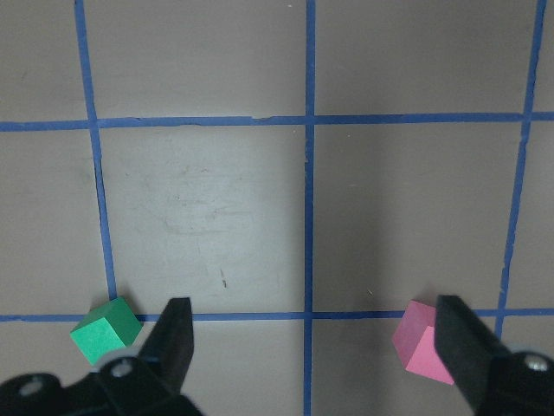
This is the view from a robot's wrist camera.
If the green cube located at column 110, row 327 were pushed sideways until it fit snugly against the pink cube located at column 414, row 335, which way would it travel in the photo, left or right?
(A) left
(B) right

(B)

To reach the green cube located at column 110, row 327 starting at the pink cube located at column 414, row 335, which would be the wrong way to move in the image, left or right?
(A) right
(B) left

(A)

